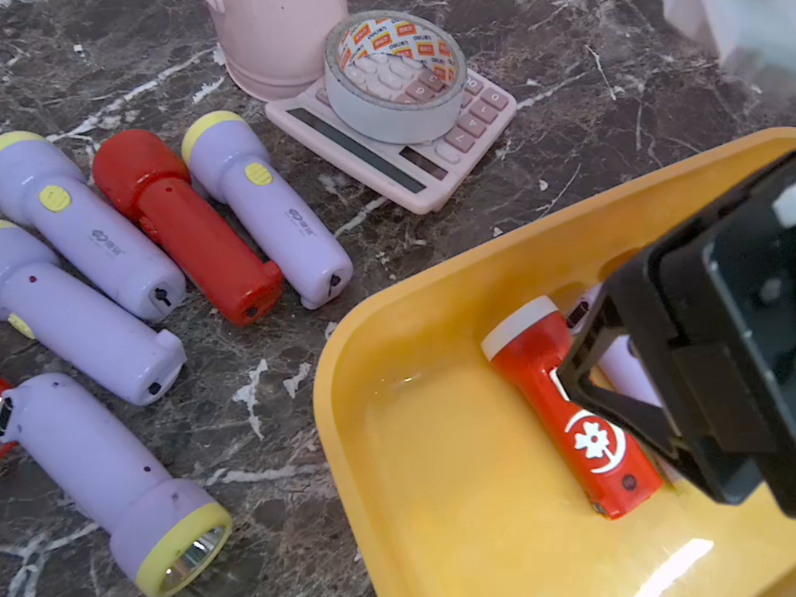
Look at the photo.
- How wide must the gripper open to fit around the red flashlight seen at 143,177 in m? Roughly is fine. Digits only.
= 0.03
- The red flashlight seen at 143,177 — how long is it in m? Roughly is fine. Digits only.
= 0.13
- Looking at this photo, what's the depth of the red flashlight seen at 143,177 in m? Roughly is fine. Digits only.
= 0.29
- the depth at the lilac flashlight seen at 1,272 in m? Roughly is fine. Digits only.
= 0.26
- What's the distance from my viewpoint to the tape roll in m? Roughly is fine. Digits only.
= 0.37
